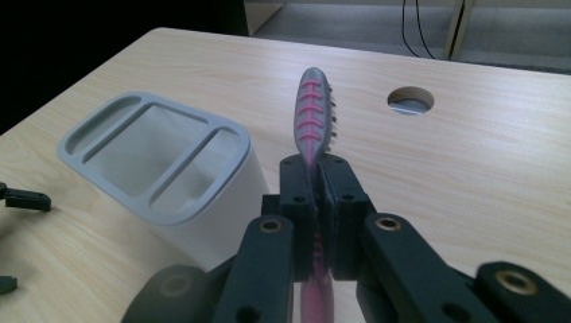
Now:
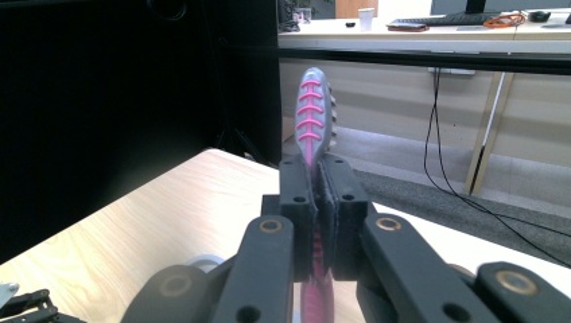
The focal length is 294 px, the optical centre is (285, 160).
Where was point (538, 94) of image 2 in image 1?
out of view
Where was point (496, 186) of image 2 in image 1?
[476, 46]
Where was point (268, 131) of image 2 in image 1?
[231, 19]
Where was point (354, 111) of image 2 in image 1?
out of view
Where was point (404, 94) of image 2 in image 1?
out of view
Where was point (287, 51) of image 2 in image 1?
out of view
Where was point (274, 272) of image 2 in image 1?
on the gripper
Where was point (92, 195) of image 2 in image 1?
hidden
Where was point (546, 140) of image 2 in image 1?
out of view
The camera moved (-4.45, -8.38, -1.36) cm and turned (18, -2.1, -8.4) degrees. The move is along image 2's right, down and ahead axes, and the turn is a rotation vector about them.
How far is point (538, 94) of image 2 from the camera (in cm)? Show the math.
In image 1: out of view, so can't triangulate
Depth by eye ~ 109.3 cm
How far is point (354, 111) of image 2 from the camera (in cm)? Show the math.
In image 1: out of view, so can't triangulate
Depth by eye ~ 158.6 cm
